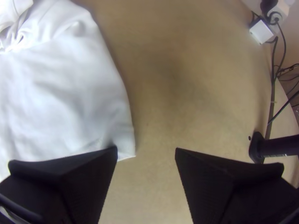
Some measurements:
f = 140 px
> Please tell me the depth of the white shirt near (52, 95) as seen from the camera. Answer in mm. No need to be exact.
118 mm
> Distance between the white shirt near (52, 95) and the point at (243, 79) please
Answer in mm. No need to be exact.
274 mm
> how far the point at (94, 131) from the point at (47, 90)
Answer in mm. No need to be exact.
66 mm
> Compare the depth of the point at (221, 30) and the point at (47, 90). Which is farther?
the point at (221, 30)
